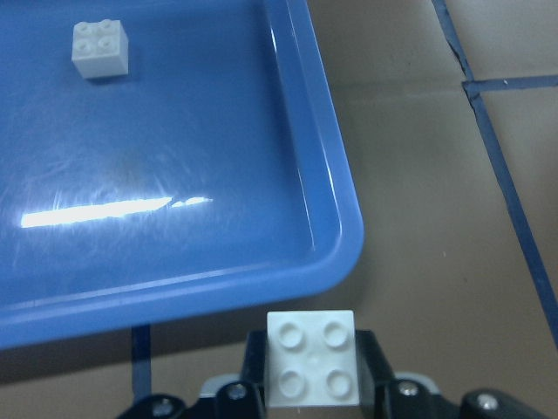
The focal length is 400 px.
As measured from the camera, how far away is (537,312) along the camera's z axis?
0.775ft

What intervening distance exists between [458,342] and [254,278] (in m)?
0.123

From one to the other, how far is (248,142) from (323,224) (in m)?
0.080

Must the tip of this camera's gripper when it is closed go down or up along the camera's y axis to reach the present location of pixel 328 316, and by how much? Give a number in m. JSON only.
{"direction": "up", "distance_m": 0.020}

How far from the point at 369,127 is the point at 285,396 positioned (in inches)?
7.77

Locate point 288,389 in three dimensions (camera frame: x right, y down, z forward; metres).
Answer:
(0.001, 0.063, 0.138)

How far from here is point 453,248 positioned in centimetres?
25.0

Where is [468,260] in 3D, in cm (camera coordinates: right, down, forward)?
(11.3, 3.3, 24.7)

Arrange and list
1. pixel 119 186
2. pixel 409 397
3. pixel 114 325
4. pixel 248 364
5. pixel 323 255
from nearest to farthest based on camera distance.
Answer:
pixel 409 397
pixel 248 364
pixel 114 325
pixel 323 255
pixel 119 186

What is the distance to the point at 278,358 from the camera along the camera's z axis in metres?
0.143

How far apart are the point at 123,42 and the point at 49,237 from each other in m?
0.146

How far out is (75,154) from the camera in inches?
10.57

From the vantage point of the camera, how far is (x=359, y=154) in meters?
0.274

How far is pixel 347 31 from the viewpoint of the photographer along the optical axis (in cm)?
31.7

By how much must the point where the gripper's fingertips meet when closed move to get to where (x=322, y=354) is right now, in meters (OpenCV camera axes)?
(0.003, -0.007, -0.016)

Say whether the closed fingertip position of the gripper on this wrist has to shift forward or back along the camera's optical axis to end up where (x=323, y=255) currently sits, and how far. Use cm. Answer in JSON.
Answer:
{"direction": "forward", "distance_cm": 6.3}

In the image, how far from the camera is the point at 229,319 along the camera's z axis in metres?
0.231

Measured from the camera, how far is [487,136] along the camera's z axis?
281mm

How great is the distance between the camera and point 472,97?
294 millimetres

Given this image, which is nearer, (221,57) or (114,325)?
(114,325)

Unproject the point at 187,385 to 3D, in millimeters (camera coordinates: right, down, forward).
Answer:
(-52, 96, 217)

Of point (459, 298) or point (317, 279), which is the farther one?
point (459, 298)

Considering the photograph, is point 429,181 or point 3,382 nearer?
point 3,382

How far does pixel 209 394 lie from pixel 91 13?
31.6 centimetres

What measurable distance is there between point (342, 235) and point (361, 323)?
5.5 centimetres

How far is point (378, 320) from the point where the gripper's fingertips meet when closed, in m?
0.085

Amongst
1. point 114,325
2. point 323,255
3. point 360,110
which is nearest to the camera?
point 114,325
